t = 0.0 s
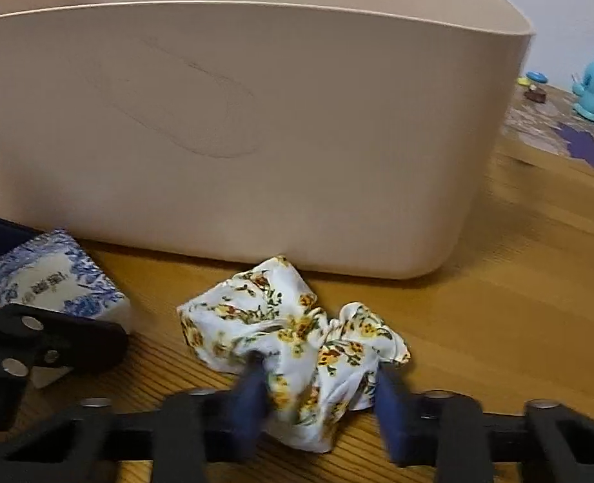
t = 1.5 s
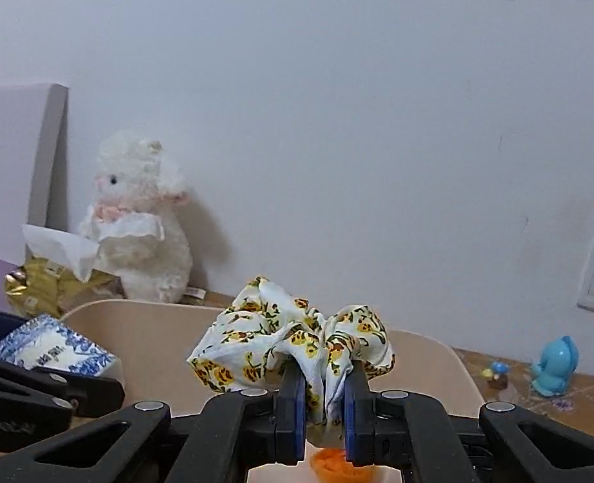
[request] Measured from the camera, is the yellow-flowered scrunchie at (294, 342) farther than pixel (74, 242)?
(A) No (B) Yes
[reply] A
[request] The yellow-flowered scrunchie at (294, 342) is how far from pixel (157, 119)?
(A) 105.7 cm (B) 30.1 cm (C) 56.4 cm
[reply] C
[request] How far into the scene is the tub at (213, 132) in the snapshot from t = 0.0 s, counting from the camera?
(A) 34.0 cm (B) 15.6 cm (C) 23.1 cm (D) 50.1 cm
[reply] B
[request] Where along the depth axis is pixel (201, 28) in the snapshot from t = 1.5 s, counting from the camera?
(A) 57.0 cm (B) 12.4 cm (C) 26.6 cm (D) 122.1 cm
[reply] A
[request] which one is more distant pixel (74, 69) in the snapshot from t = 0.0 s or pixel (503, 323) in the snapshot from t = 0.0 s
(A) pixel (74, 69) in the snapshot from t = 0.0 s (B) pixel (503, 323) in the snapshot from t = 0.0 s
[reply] B
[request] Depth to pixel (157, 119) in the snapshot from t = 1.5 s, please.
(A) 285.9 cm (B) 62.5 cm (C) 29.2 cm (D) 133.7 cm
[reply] B
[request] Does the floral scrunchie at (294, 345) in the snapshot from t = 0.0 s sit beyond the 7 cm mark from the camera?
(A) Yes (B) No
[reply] A
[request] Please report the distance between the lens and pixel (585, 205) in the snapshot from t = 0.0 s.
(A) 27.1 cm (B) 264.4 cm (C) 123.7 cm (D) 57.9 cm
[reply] A
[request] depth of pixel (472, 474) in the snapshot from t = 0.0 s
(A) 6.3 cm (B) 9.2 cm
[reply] A
